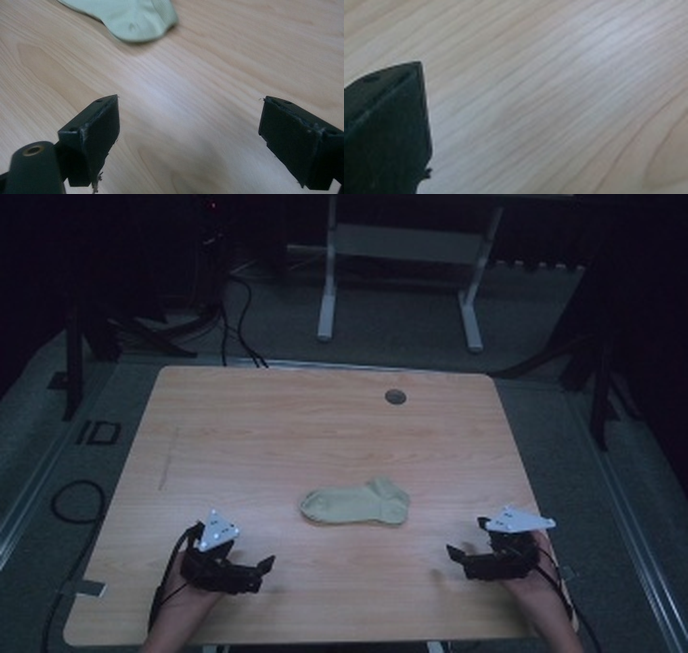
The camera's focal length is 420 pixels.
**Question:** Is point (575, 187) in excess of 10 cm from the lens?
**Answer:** yes

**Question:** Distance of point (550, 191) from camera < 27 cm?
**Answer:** yes

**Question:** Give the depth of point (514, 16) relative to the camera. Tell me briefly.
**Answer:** Point (514, 16) appears at a camera distance of 16.0 cm.

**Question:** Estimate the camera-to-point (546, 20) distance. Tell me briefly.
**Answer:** Along the camera's viewing axis, point (546, 20) is 15.9 cm out.

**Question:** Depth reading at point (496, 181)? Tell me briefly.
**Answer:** The z-distance from the camera to point (496, 181) is 13.1 cm.

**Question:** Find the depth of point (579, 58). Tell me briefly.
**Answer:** Point (579, 58) lies at roughly 15.0 cm from the camera.

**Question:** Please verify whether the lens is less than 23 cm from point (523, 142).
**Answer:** yes

